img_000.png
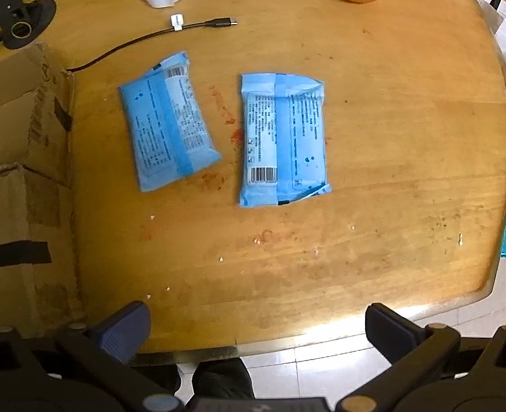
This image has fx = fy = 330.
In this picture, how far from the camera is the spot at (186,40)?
Depth: 332 mm.
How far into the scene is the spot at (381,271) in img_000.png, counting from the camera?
The spot at (381,271) in img_000.png sits about 289 mm away.
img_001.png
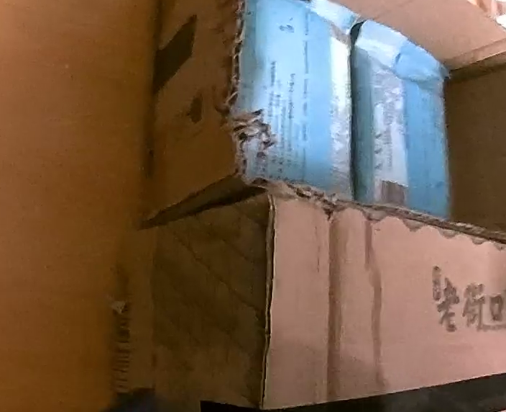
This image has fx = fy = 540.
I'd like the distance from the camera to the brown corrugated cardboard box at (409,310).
I'd say 163 mm.
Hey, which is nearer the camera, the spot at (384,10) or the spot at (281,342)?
The spot at (281,342), I think.
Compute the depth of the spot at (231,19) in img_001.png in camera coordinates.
Looks like 159 mm.
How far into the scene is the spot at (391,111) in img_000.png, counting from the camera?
318 mm or so.
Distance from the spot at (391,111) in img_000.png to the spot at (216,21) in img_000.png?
About 210 mm, straight-line.
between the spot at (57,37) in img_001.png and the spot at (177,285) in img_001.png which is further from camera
The spot at (57,37) in img_001.png is further away.
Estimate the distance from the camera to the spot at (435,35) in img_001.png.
It's 296 mm away.
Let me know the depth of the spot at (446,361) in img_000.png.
70 mm.
